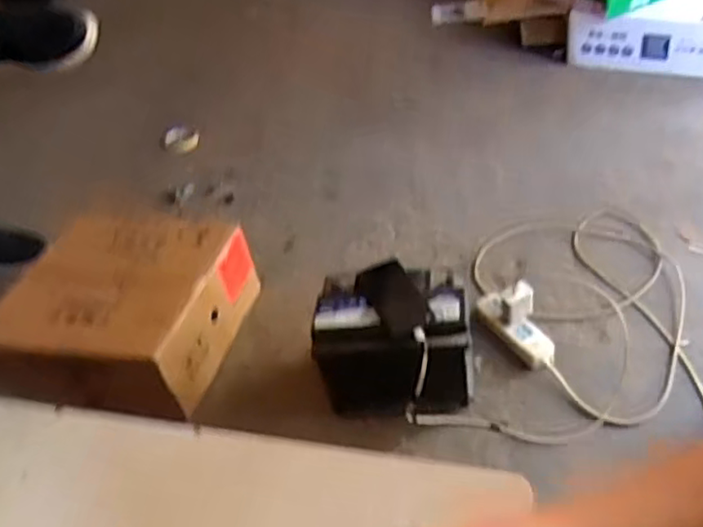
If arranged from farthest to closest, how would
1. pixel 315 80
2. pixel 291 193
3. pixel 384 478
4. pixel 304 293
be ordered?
pixel 315 80 > pixel 291 193 > pixel 304 293 > pixel 384 478

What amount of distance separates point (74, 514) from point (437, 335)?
0.530 metres

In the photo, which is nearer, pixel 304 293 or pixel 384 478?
pixel 384 478

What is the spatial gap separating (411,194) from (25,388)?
972mm

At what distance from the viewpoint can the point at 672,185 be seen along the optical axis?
1.354 meters

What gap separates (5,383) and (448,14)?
5.459 feet

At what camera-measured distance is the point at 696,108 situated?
154.6 centimetres

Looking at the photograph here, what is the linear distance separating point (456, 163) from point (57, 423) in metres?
1.194

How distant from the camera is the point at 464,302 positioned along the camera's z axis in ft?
3.276

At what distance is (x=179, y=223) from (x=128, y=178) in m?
1.086

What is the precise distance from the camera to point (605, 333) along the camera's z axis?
1093mm

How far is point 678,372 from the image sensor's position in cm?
100.5

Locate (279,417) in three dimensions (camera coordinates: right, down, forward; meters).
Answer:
(-0.113, 0.262, 1.163)

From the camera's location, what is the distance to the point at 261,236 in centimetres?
148.7

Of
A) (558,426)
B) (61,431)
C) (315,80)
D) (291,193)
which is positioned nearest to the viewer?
(61,431)

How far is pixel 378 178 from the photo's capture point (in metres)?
1.536

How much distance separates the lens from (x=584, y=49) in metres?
1.725

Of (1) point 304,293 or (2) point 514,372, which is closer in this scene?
(2) point 514,372

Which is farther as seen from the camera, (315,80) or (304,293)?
(315,80)

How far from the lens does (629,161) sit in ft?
4.895

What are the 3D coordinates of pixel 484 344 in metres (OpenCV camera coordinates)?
(0.233, 0.140, 1.109)

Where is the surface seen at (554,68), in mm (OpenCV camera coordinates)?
(572, -550, 1749)

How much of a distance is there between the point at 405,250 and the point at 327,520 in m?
0.904
